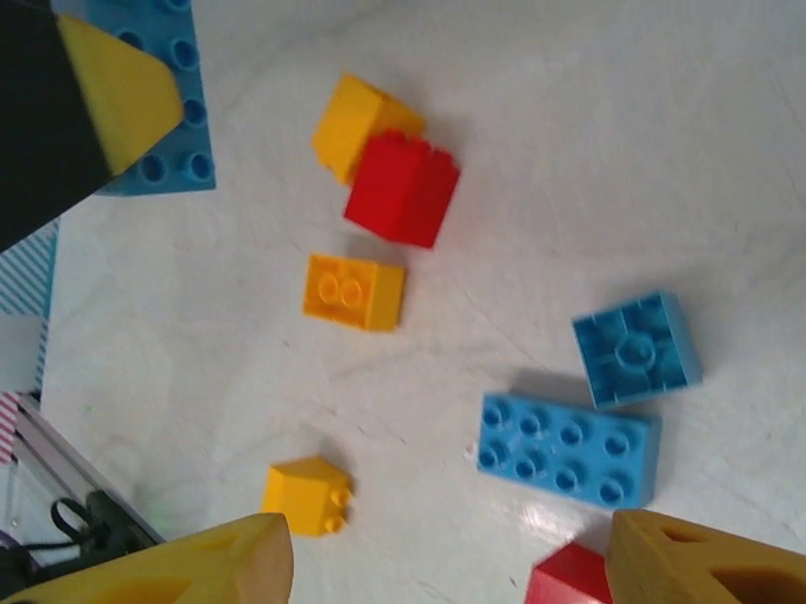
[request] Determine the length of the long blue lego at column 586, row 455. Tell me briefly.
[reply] Somewhere around 0.065 m.
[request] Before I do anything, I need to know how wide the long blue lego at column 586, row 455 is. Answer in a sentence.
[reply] I'd say 0.030 m.
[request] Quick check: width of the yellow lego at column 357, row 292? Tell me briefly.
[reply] 0.031 m
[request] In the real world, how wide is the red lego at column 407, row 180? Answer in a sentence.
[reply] I'd put it at 0.043 m.
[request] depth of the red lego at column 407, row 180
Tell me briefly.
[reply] Looks like 0.225 m.
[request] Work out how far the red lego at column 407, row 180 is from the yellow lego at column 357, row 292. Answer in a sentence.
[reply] It's about 0.060 m.
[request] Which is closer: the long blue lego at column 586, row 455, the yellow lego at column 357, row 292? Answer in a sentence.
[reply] The closer one is the long blue lego.
